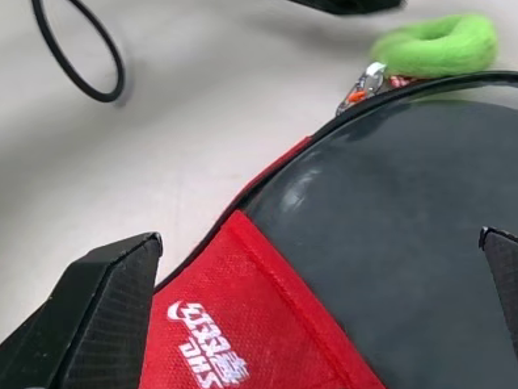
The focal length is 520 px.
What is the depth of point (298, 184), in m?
0.215
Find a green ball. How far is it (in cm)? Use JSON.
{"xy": [454, 45], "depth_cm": 24.9}
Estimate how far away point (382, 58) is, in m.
0.259
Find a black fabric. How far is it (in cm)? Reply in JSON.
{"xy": [379, 210], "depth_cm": 20.6}
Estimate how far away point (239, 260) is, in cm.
18.9
